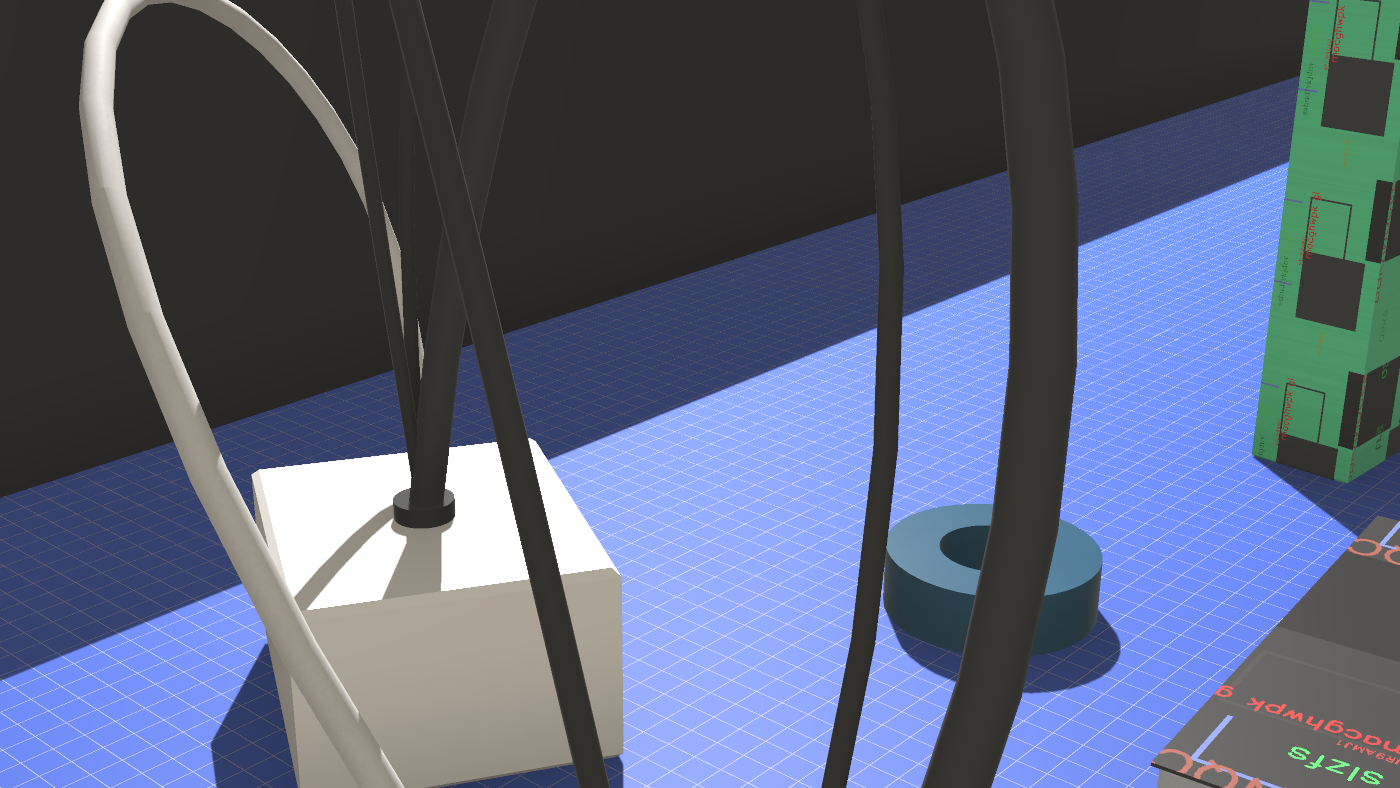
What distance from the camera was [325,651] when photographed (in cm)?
41.5

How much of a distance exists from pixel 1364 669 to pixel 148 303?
34.2 centimetres

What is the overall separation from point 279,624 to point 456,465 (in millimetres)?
257

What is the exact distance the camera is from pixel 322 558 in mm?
438

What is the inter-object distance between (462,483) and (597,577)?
0.217 ft

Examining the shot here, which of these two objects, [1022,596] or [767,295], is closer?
[1022,596]

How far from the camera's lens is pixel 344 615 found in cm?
41.4

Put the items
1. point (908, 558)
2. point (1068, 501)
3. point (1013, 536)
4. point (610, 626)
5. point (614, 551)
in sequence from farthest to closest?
1. point (1068, 501)
2. point (614, 551)
3. point (908, 558)
4. point (610, 626)
5. point (1013, 536)

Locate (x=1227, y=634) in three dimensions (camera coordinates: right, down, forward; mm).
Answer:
(154, 70, 516)

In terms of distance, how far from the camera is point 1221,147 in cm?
111.1

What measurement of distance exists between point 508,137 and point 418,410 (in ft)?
1.147

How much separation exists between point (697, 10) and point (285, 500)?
444 millimetres

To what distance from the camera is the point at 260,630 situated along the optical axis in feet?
1.689

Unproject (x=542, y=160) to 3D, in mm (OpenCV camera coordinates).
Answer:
(-71, -105, 791)

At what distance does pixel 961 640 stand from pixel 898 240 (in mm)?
276

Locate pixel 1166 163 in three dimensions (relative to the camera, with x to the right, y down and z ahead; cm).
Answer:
(28.2, -14.0, 106.9)

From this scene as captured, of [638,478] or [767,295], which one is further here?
[767,295]

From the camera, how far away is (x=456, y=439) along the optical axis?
652mm

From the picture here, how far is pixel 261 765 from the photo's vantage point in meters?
0.449

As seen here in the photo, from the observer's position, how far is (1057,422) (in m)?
0.230

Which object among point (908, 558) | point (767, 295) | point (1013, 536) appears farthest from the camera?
point (767, 295)

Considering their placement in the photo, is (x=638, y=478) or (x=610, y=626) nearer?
(x=610, y=626)

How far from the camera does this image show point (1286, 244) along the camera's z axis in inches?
24.09
